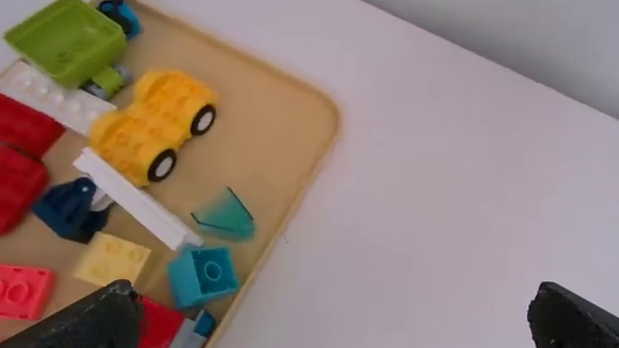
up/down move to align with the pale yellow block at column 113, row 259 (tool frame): Down: 0.107 m
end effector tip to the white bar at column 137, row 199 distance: 0.212 m
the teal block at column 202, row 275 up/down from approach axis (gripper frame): Down: 0.116 m
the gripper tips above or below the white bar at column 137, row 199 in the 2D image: Below
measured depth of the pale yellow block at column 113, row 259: 0.268 m
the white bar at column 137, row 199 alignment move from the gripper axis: Left: 0.128 m, down: 0.068 m
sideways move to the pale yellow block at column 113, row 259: Left: 0.146 m
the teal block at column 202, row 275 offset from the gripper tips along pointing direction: 0.136 m
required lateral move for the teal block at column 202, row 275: Left
